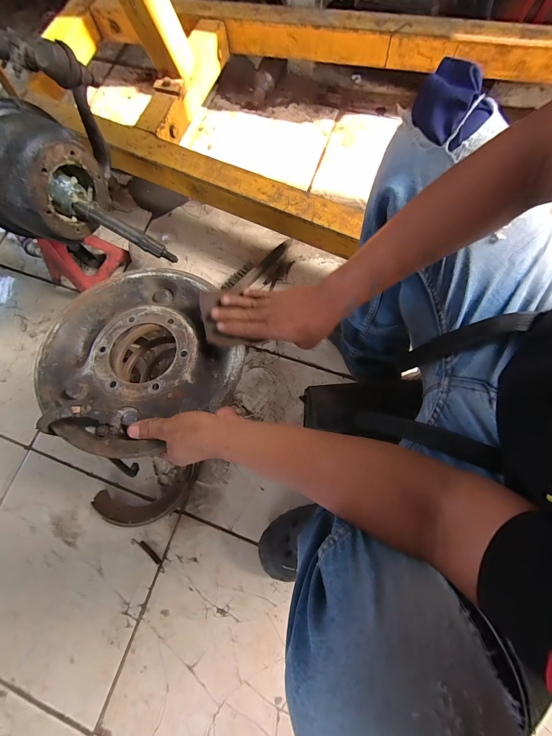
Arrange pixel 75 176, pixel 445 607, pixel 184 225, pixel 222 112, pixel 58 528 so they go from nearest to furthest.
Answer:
pixel 445 607, pixel 75 176, pixel 58 528, pixel 184 225, pixel 222 112

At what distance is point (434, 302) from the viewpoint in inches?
14.25

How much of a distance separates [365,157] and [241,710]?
52.77 inches

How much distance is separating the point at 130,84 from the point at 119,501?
128.6cm

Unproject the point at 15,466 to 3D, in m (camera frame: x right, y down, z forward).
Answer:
(-0.600, 0.226, 0.661)

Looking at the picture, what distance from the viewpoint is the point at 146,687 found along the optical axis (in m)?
0.549

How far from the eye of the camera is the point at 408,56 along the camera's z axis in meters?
0.753

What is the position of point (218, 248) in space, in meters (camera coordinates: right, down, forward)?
(-0.161, -0.332, 0.798)

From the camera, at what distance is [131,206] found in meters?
0.839

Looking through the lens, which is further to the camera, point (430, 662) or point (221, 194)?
point (221, 194)

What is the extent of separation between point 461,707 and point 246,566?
0.508 m

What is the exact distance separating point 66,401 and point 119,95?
1102 millimetres

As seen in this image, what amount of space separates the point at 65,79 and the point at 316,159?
646 millimetres

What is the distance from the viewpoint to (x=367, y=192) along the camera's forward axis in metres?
0.806

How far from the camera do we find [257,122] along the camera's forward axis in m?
0.895

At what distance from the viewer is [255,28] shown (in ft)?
2.518

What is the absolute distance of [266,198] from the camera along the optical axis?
2.043 feet

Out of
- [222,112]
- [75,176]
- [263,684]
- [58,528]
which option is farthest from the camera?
[222,112]

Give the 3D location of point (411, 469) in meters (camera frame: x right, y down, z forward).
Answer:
(0.123, 0.092, 0.261)

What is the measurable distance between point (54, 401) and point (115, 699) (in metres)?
0.612

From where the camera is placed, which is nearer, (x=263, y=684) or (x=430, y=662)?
(x=430, y=662)

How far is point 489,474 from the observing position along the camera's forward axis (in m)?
0.299

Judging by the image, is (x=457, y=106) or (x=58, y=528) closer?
(x=457, y=106)
